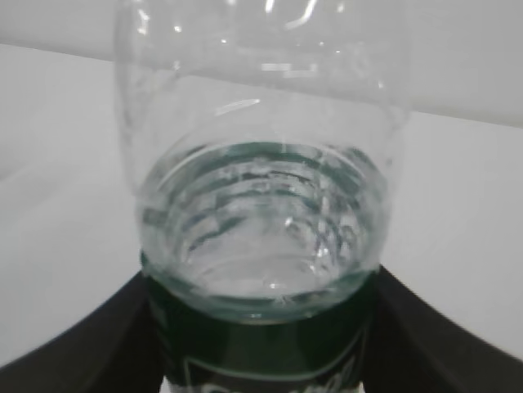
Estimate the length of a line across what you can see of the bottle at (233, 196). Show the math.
Real size: about 22.1 cm
Endpoints: (136, 196), (391, 196)
Size in pixels = 391 - 136 = 255 px
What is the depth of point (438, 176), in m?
0.36
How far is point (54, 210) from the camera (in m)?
0.34
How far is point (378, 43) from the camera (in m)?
0.44
